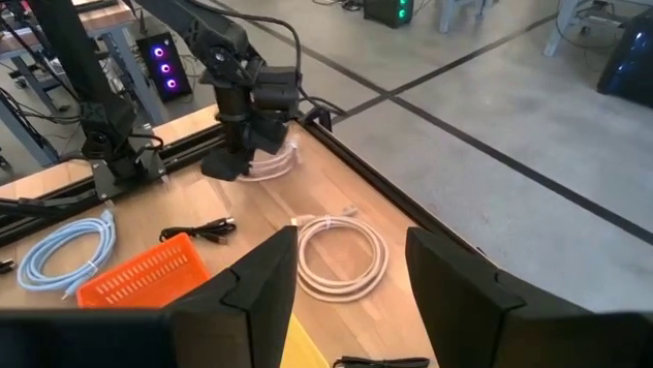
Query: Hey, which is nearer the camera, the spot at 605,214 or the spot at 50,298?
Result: The spot at 50,298
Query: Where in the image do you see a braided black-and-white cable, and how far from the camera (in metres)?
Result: I can't find the braided black-and-white cable in this picture.
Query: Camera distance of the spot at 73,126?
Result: 2.21 metres
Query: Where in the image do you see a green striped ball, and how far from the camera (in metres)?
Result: I can't spot any green striped ball.
